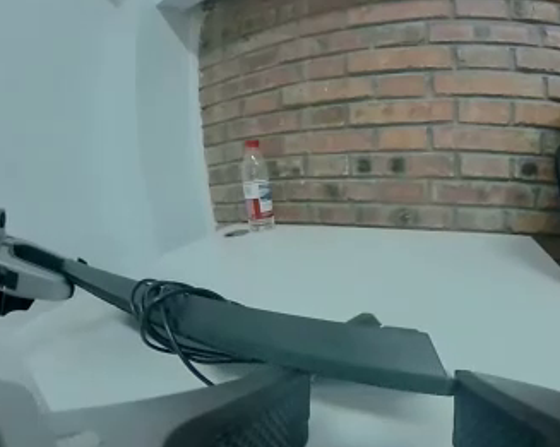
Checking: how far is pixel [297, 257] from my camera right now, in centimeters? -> 47.5 cm
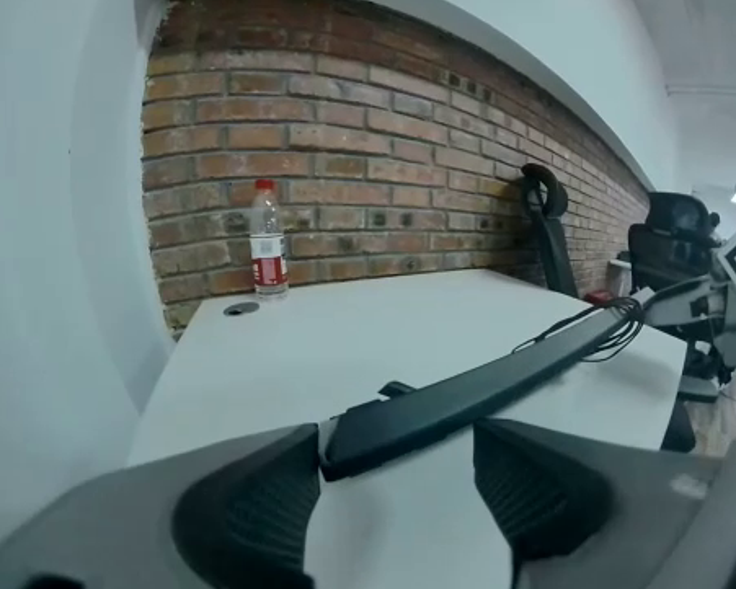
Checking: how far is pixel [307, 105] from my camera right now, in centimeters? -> 44.8 cm
